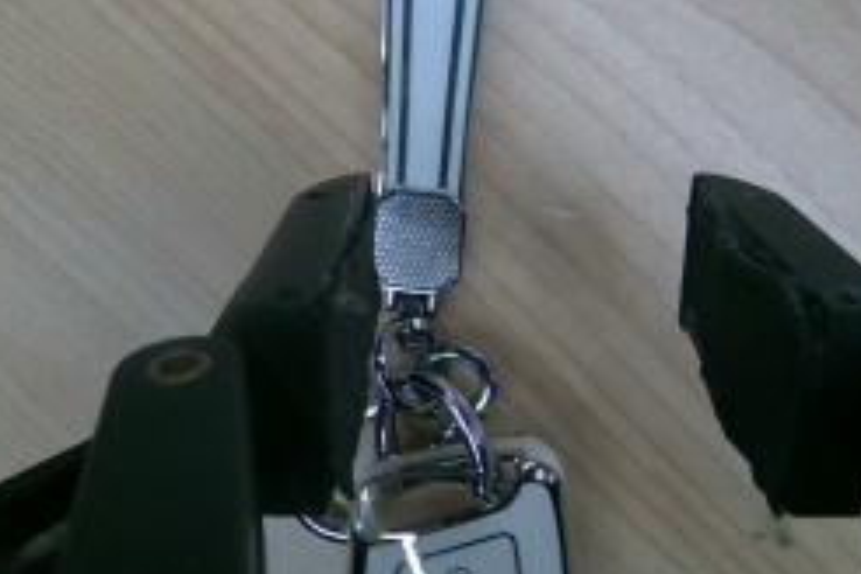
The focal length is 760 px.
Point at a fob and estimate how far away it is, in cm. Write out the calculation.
Pixel: (474, 558)
Endpoints: (358, 525), (561, 525)
Size in pixels = 561 - 358 = 203 px
True size ≈ 3.3 cm
Depth = focal length · true size / size in pixels = 760 · 3.3 / 203 = 12.4 cm
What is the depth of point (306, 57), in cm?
13.5
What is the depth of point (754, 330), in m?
0.08
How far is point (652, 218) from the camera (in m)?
0.14
